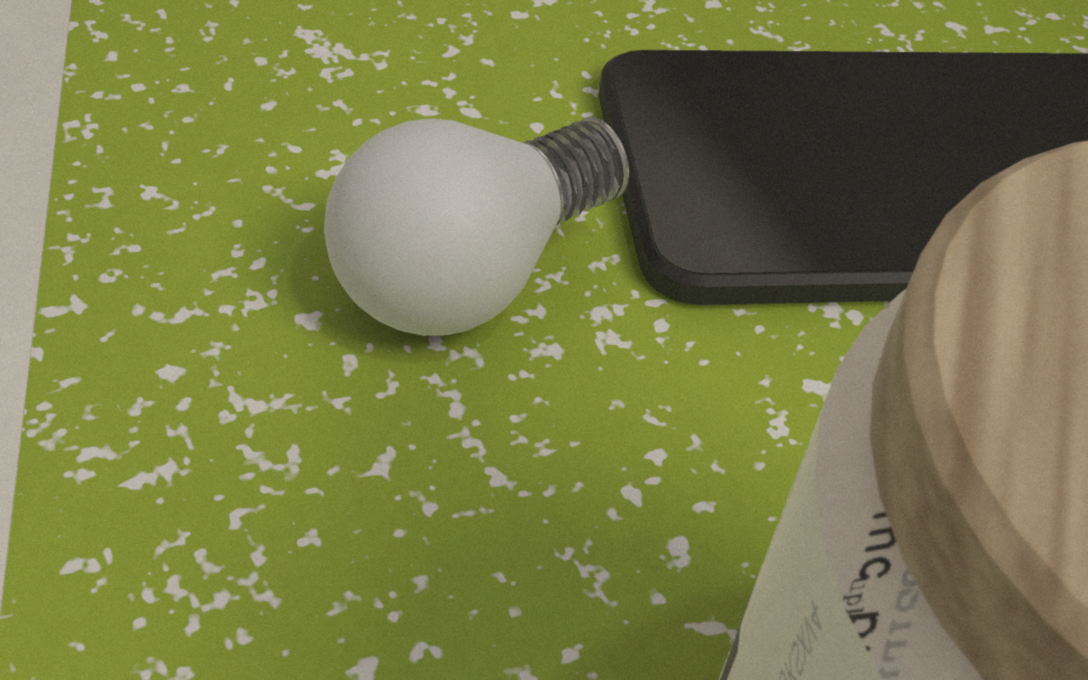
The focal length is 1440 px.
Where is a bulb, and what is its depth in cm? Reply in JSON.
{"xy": [459, 216], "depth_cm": 24.1}
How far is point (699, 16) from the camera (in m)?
0.348
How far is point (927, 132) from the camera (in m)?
0.312
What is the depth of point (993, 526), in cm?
11.0
